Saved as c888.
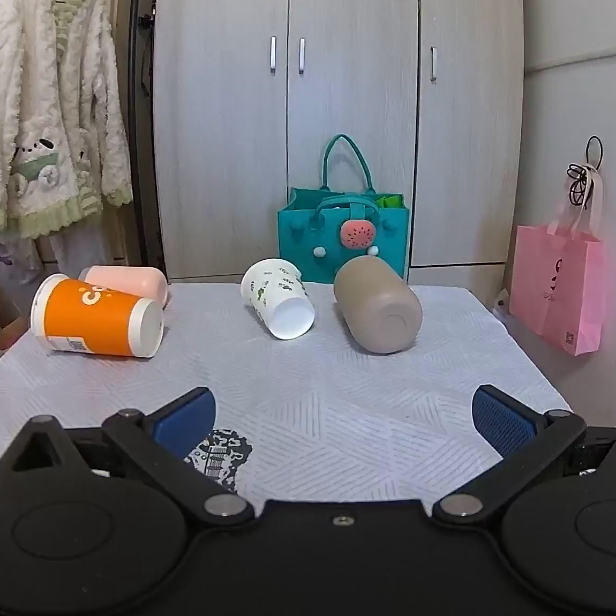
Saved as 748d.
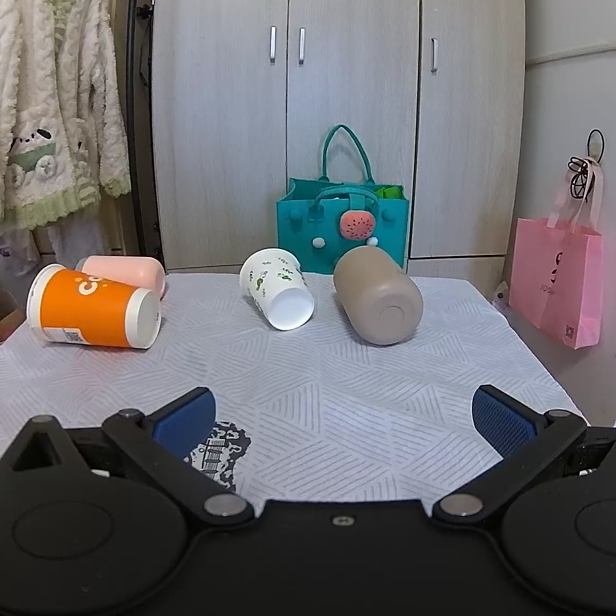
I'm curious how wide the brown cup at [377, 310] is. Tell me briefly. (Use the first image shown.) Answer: For the brown cup at [377, 310], the width is 7.3 cm.
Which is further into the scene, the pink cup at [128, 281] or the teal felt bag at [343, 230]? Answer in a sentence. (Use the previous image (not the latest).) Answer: In terms of distance to the camera, between the pink cup at [128, 281] and the teal felt bag at [343, 230] the larger belongs to the teal felt bag.
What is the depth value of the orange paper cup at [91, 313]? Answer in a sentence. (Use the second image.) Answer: Along the camera's viewing axis, the orange paper cup at [91, 313] is 33.2 cm out.
